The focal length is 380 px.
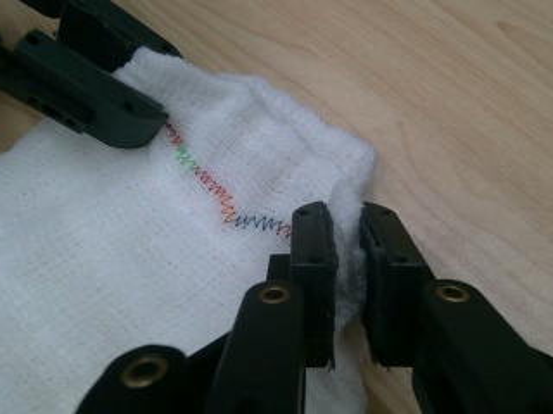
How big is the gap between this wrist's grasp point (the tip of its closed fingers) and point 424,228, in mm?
27

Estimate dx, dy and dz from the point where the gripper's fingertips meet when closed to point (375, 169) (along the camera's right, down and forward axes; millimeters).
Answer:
(14, -19, 13)

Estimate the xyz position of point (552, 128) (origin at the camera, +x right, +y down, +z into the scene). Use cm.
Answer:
(9.5, -2.7, 12.0)

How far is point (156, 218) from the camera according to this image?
101 millimetres

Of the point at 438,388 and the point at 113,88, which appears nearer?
the point at 438,388

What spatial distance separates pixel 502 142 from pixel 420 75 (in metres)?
0.039

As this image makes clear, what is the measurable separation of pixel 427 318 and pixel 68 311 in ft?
0.267

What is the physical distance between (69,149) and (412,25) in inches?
5.22

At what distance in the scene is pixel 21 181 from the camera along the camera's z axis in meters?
0.115

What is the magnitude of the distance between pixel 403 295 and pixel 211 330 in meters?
0.045

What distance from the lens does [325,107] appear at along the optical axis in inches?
5.39

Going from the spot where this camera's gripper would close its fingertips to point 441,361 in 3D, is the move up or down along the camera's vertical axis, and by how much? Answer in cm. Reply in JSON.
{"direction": "down", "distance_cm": 1.8}

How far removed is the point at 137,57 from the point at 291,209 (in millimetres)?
73

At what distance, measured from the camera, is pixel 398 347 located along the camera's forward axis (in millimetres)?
72

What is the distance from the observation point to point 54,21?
0.175m

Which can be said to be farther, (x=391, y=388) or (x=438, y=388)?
(x=391, y=388)

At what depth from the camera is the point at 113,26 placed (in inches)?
5.03

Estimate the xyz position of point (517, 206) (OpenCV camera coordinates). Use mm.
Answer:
(76, 0, 112)

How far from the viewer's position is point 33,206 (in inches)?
4.21

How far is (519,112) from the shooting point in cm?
12.4

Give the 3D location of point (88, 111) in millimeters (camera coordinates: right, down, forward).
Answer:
(-55, -28, 116)

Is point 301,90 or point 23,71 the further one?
point 301,90

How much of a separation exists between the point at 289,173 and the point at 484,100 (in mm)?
82

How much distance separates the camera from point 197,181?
0.102m

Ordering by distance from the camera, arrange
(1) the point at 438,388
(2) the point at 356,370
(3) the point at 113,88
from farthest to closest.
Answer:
(3) the point at 113,88, (2) the point at 356,370, (1) the point at 438,388

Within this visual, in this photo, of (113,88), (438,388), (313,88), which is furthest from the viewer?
(313,88)

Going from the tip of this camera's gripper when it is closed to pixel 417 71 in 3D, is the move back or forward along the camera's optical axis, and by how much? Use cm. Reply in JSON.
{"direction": "forward", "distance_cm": 2.6}
